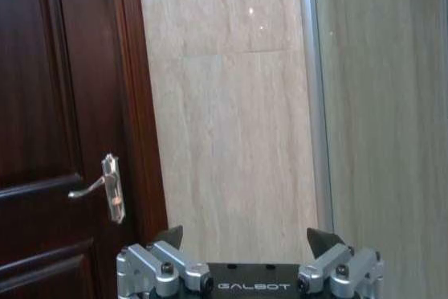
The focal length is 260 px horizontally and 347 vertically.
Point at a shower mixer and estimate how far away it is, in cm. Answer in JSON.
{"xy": [173, 295], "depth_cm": 12.7}
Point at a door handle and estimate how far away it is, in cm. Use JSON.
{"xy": [110, 178], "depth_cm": 72.9}
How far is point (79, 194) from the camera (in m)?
0.681
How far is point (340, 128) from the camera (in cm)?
81.3
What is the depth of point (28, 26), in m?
0.666
